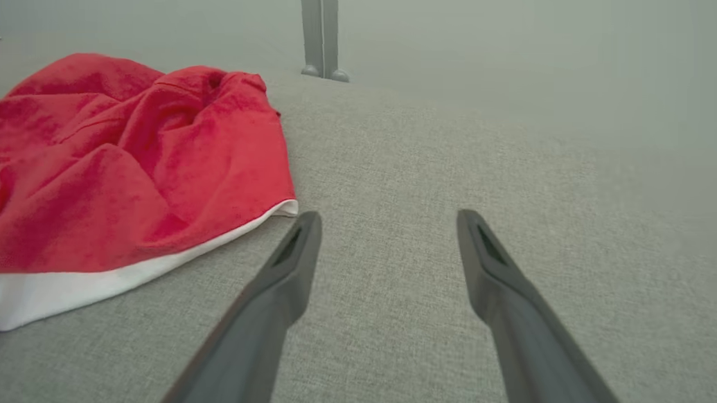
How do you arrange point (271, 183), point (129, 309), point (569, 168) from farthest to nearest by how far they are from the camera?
1. point (569, 168)
2. point (271, 183)
3. point (129, 309)

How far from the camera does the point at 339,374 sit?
0.17 m

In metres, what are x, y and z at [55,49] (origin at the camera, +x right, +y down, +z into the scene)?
(-0.398, -0.200, 0.447)

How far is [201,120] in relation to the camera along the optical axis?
27.6cm

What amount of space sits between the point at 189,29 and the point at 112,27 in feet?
0.70

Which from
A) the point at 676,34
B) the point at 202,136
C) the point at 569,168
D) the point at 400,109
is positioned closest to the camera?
the point at 202,136

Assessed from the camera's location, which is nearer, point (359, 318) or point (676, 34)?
point (359, 318)

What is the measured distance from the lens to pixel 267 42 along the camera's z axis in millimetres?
747

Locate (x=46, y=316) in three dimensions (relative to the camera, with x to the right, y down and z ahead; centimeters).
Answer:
(-16.7, 6.2, 18.7)

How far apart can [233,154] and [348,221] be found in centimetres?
9.9

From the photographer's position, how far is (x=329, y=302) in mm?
197

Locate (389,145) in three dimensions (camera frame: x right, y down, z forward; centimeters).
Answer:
(2.9, -5.1, 30.8)

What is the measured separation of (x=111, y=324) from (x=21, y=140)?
0.19 metres

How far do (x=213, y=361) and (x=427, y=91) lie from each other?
736 millimetres

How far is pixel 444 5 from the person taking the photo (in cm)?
61.3

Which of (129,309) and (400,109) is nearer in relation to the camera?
(129,309)

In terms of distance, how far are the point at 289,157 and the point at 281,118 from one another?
0.06m

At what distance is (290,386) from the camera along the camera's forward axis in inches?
6.64

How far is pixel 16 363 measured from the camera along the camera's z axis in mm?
172

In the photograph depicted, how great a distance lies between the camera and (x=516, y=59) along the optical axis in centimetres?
64.1

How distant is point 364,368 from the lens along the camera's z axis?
6.89 inches

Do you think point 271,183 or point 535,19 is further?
point 535,19

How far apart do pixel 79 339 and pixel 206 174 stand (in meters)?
0.12
